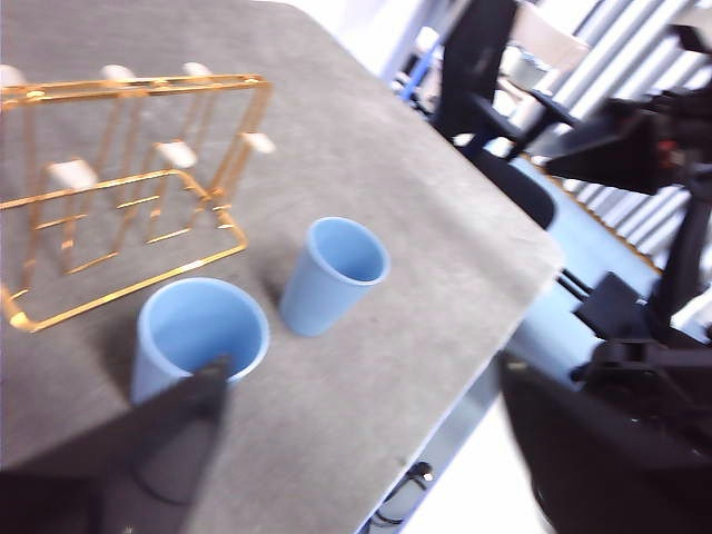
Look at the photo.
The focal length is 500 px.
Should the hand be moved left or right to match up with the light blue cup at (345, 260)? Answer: Left!
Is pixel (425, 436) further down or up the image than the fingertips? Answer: In the image, pixel (425, 436) appears further down.
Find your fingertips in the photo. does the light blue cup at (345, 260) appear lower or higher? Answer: In the photo, the light blue cup at (345, 260) appears higher than the fingertips.
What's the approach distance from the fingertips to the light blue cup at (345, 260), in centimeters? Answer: Something like 35 cm.
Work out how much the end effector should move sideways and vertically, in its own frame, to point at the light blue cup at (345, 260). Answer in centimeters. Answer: You'd move 2 cm to the left and 9 cm down.
